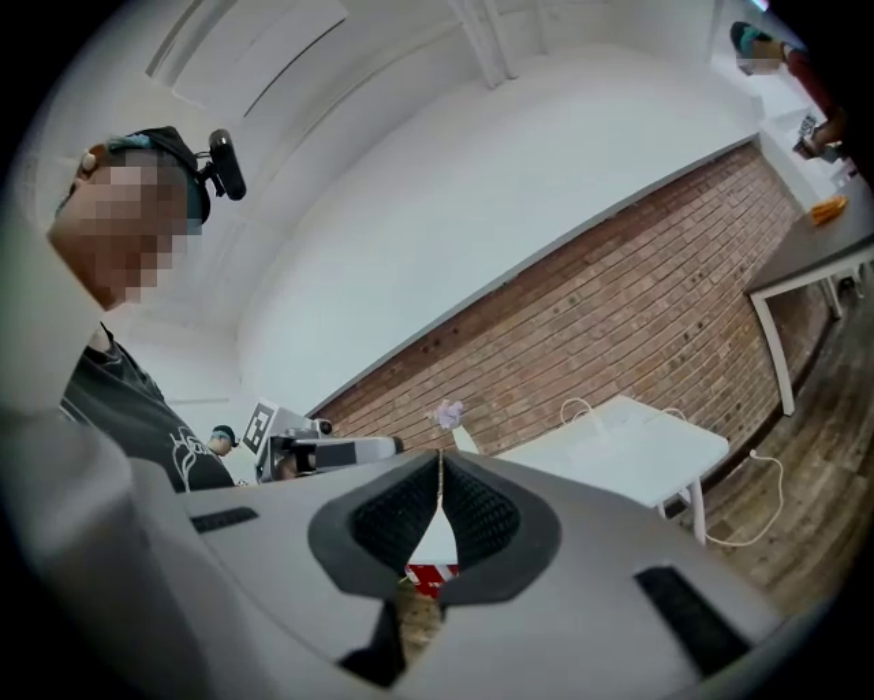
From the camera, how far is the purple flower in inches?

Maybe 33.7 in.

